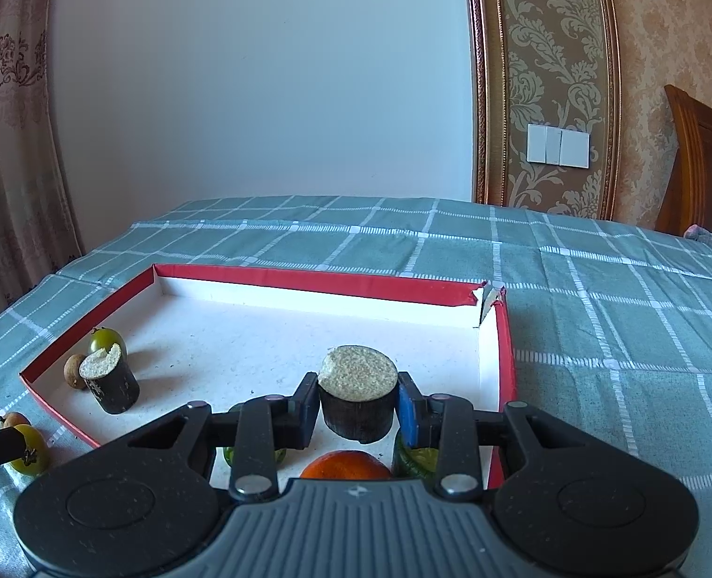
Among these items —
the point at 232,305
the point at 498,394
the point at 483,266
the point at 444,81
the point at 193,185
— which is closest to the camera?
the point at 498,394

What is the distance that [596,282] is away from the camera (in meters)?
0.303

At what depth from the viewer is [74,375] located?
0.626 feet

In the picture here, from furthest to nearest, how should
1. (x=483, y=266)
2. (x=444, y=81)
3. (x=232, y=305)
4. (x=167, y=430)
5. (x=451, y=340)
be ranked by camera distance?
(x=444, y=81) > (x=483, y=266) > (x=232, y=305) > (x=451, y=340) > (x=167, y=430)

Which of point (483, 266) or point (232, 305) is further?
point (483, 266)

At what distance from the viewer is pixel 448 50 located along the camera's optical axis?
63.2cm

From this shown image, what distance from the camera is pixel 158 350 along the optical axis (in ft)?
0.797

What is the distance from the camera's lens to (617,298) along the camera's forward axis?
0.274 meters

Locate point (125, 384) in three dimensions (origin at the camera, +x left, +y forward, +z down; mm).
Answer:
(151, 187, 62)

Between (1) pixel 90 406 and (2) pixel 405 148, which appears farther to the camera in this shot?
(2) pixel 405 148

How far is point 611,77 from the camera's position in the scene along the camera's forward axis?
55.7 centimetres

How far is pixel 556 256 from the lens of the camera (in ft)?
1.179

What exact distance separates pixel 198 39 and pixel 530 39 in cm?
79.0

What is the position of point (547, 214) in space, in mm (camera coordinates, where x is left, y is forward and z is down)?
(-303, 491, -120)

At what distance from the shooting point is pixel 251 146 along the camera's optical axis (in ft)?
2.576

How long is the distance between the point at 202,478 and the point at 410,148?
0.800 m

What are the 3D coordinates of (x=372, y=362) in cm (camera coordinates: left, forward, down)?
(-0.6, 12.2, 2.6)

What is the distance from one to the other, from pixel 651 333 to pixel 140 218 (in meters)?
1.140

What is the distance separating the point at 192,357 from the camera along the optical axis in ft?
0.776

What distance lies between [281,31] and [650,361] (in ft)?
2.936

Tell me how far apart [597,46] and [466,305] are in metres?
0.823

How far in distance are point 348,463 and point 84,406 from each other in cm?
20.3

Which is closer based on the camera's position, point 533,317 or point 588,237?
point 533,317
